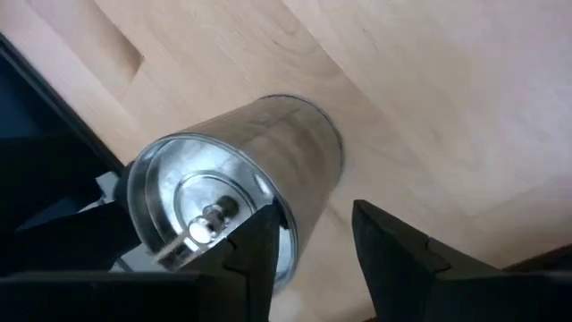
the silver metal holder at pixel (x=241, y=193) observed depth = 11 cm
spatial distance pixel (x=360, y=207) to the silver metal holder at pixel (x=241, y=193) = 5 cm
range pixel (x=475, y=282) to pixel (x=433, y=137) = 13 cm
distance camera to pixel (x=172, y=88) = 21 cm
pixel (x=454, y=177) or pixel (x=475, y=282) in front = pixel (x=475, y=282)
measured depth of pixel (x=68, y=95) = 25 cm
